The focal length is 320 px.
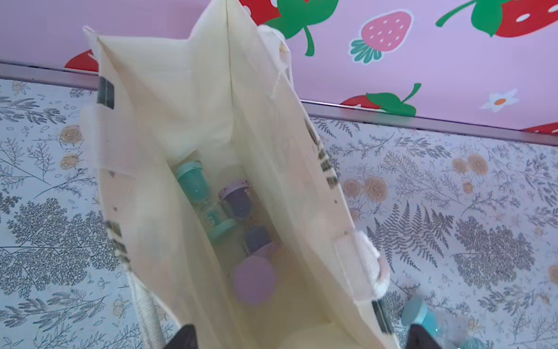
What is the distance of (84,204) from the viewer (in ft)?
1.395

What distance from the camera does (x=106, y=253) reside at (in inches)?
16.05

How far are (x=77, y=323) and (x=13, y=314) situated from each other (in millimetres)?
66

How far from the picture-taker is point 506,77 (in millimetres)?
465

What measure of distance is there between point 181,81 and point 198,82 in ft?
0.066

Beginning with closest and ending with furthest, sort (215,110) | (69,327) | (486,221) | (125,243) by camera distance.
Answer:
(125,243) → (215,110) → (69,327) → (486,221)

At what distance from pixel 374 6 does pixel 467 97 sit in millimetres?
258

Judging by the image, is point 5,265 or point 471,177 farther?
point 471,177

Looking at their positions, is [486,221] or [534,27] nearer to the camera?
[534,27]

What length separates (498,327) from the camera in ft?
1.419

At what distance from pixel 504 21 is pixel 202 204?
0.452 m

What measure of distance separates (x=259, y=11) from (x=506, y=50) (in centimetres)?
35.4

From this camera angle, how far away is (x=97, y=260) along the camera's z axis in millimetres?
404

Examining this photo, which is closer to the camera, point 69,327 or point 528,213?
point 69,327

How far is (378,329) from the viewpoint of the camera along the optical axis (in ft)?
0.587

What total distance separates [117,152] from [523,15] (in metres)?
0.478

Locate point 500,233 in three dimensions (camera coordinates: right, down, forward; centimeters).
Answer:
(36.1, 9.0, 48.4)

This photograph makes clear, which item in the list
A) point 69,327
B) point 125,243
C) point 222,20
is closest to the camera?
point 125,243

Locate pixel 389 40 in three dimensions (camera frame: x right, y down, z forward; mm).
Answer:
(153, -174, 414)

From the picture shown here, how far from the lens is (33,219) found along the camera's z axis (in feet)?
1.351

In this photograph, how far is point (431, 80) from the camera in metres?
0.477

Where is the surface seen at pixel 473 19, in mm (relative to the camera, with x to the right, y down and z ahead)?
(254, -188, 379)

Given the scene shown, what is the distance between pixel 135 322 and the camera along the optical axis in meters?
0.387
